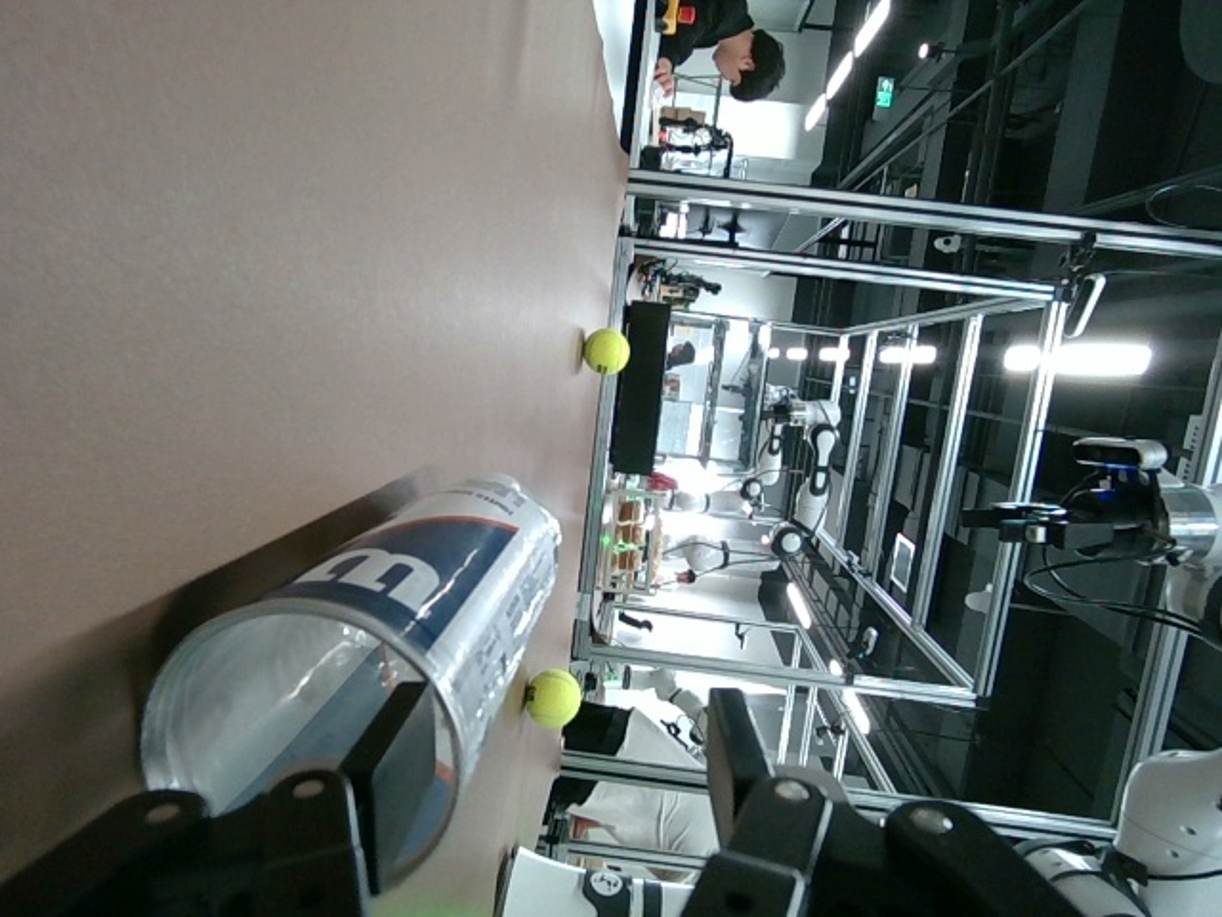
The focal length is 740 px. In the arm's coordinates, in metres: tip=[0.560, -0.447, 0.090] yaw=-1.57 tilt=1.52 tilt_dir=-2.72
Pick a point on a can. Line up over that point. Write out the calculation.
Can: at (361, 660)
Spot straight below the gripper: (139, 691)
Gap right in the picture ≈ 0.016 m
Gap up in the picture ≈ -0.087 m, ignoring height (the point only appears above the landing spot because of the viewpoint)
Picture right, in the arm's axes = (cos(yaw), sin(yaw)) = (cos(-1.57), sin(-1.57)) = (0.001, -1.000)
Picture up, in the arm's axes = (-sin(yaw), cos(yaw)) = (1.000, 0.001)
Move = gap right × picture right + gap up × picture up = 0.016 × (0.001, -1.000) + (-0.087) × (1.000, 0.001) = (-0.087, -0.016) m
Target = tip + move = (0.560, -0.447) + (-0.087, -0.016) = (0.473, -0.463) m
Length of the move = √((-0.087)² + (-0.016)²) = 0.088 m
Already lined up (within 0.02 m)? 0.088 ≥ 0.02, so no
